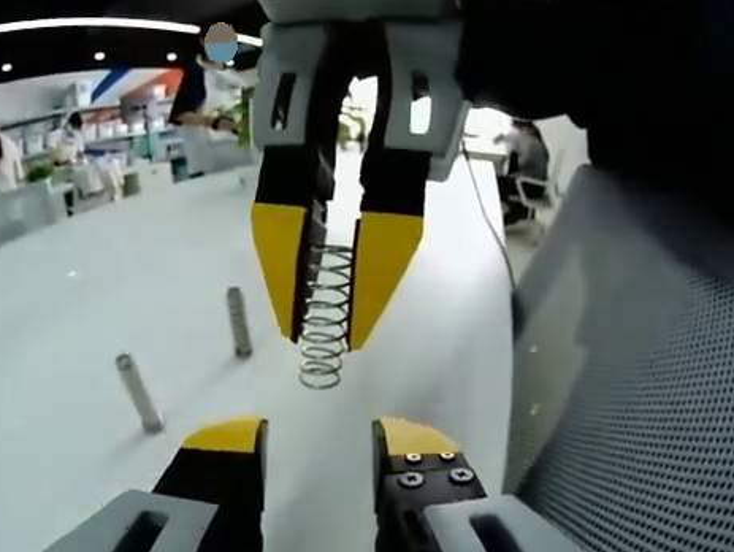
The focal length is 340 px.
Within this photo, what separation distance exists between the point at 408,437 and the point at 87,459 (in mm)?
200

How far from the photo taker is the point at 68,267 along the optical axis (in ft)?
1.346

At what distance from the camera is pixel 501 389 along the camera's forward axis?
0.225 meters

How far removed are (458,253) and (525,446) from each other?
1.059 ft

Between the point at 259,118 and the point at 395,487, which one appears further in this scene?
the point at 259,118

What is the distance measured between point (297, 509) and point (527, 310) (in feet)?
0.918

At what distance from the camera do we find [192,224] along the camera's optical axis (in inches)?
24.42

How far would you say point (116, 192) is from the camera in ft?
7.346

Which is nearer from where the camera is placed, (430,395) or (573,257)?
(430,395)

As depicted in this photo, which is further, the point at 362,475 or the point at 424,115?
the point at 362,475

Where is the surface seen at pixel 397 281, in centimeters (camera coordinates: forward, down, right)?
(10.8, 0.2, 1.0)

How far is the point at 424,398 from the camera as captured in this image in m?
0.220

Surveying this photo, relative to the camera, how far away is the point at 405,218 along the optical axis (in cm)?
10.6

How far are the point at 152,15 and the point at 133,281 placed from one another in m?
4.433

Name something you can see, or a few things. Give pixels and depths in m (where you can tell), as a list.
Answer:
- spring (327, 321): 0.116 m
- grey mesh chair (663, 395)

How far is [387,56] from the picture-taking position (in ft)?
0.359

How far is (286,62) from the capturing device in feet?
0.369

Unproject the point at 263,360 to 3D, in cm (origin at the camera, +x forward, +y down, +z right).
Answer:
(25.0, 6.8, -8.0)
